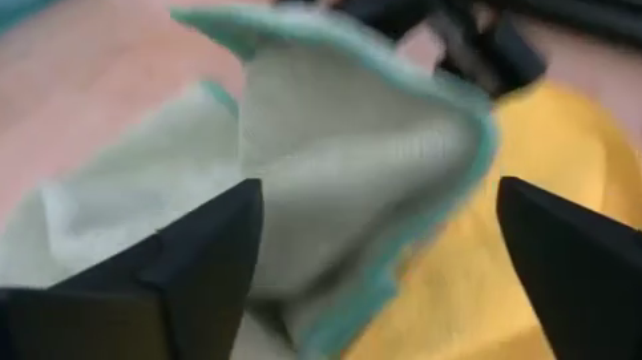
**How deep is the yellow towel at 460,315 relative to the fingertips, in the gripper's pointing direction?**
2.0 inches.

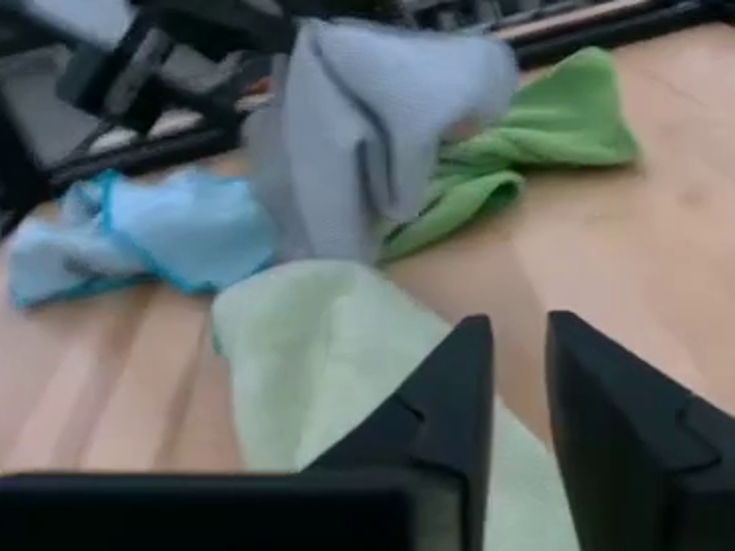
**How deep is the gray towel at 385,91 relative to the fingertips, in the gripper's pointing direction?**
7.0 inches.

